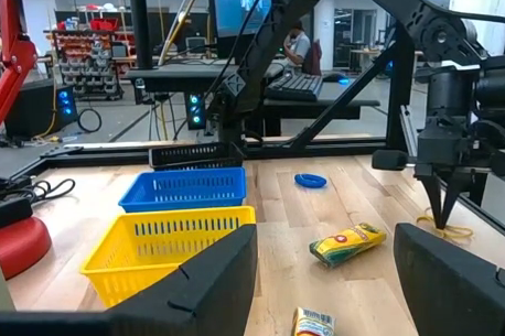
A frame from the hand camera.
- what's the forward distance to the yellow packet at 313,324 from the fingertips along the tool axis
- 132 mm.
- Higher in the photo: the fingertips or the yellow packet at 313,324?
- The fingertips.
